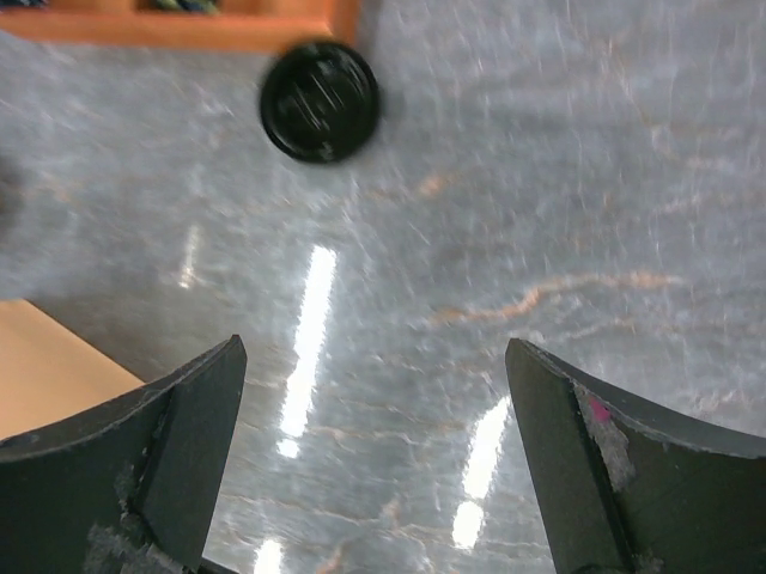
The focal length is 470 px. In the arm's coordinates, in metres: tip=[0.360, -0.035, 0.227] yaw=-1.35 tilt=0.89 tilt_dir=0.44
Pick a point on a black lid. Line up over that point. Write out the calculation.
Black lid: at (320, 96)
Spot straight below the gripper: (449, 313)
Gap right in the image ≈ -0.095 m
Gap up in the image ≈ 0.167 m
Image right, in the arm's axes = (cos(yaw), sin(yaw)) = (cos(-1.35), sin(-1.35)) = (0.219, -0.976)
Image up, in the arm's axes = (-sin(yaw), cos(yaw)) = (0.976, 0.219)
Move = gap right × image right + gap up × image up = -0.095 × (0.219, -0.976) + 0.167 × (0.976, 0.219) = (0.142, 0.129) m
New position = tip + move = (0.360, -0.035) + (0.142, 0.129) = (0.502, 0.094) m
Distance to move = √(0.142² + 0.129²) = 0.192 m
Already lined up (within 0.02 m)? 0.192 ≥ 0.02, so no
